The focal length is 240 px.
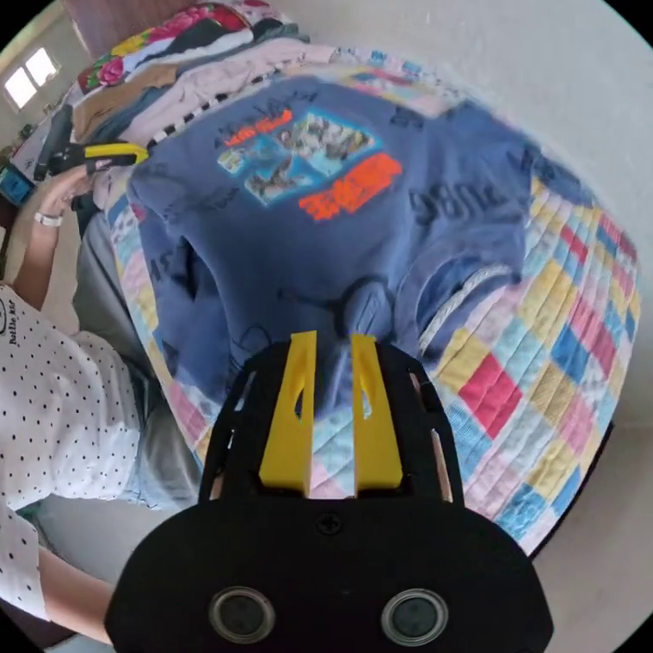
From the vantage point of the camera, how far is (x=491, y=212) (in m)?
0.274

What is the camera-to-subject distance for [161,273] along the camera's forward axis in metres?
0.245

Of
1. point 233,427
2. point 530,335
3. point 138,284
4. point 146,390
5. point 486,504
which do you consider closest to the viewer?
point 233,427

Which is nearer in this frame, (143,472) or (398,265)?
(398,265)

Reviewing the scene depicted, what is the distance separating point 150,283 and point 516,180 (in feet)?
1.977

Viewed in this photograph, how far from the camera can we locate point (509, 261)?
0.809ft

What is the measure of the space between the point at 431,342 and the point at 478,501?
175mm

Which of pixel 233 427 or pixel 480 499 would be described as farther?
pixel 480 499

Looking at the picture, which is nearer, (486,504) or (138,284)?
(486,504)

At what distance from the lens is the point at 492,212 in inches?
10.79

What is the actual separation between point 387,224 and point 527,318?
0.208 metres

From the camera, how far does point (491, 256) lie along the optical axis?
25.1cm

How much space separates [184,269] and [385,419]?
26.3cm

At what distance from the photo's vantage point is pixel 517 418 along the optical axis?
201 mm

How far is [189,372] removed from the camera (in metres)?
0.212

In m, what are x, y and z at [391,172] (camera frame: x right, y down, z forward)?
(0.091, -0.216, 0.293)

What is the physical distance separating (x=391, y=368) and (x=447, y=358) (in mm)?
163

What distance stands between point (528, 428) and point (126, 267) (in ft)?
1.918

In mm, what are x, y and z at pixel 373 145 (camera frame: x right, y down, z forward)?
(73, -282, 314)

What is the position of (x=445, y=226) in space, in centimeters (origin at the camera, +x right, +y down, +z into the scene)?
(14.8, -12.6, 26.7)

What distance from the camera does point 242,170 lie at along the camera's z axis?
0.307 metres

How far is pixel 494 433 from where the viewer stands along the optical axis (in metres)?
0.198

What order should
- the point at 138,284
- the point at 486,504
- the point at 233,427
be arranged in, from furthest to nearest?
the point at 138,284 > the point at 486,504 > the point at 233,427
